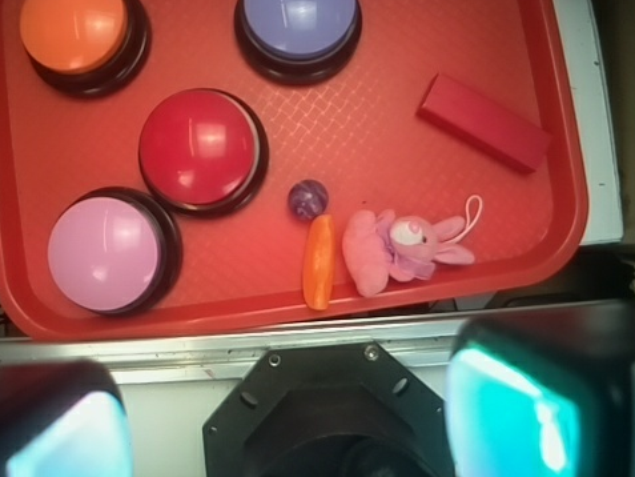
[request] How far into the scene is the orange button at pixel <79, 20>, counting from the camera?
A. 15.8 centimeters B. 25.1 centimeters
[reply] B. 25.1 centimeters
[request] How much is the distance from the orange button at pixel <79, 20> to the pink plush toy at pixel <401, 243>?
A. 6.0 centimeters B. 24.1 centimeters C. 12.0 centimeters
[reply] B. 24.1 centimeters
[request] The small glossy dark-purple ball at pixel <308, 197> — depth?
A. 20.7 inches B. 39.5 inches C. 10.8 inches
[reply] C. 10.8 inches
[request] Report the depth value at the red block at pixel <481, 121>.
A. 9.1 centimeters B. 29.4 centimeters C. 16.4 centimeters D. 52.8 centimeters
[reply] B. 29.4 centimeters
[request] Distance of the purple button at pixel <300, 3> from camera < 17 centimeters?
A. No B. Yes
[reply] A. No
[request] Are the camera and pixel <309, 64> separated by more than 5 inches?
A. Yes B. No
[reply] A. Yes
